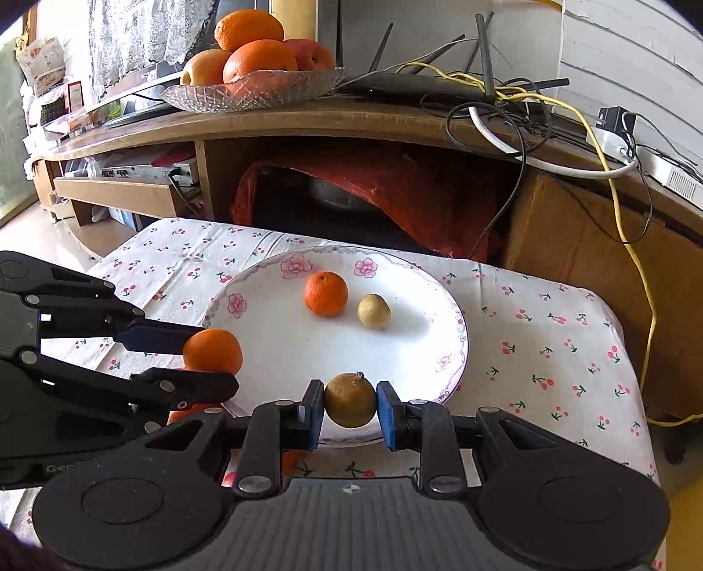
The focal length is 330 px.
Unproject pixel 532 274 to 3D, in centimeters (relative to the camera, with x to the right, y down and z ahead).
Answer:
(18.6, -3.7, 30.5)

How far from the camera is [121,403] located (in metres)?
0.093

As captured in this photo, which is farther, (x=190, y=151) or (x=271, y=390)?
(x=190, y=151)

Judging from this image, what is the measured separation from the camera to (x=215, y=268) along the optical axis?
0.982ft

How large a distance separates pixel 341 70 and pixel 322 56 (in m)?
0.051

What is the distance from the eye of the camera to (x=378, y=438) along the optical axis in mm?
151

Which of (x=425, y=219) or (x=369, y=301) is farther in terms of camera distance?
(x=425, y=219)

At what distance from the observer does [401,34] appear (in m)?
0.461

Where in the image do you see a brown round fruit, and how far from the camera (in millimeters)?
(350,399), 133 millimeters

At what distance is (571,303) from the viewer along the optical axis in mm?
265

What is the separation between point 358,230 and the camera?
406 mm

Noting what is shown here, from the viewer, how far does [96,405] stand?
0.086 m

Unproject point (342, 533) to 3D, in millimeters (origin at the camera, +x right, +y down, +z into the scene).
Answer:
(-2, 35, 43)

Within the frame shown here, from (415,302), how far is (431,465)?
0.198 m

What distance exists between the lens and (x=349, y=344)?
0.233 m

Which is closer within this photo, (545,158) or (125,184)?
(545,158)

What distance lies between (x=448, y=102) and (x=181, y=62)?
54.3cm

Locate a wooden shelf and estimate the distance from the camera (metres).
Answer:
(307,120), 0.277 metres

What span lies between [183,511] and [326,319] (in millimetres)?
209
